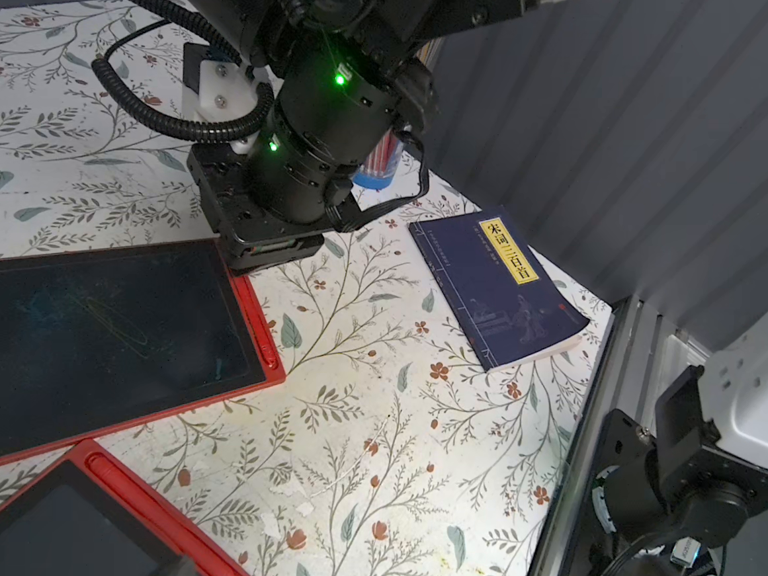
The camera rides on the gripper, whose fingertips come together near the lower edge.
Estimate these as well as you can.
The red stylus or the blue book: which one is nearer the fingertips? red stylus
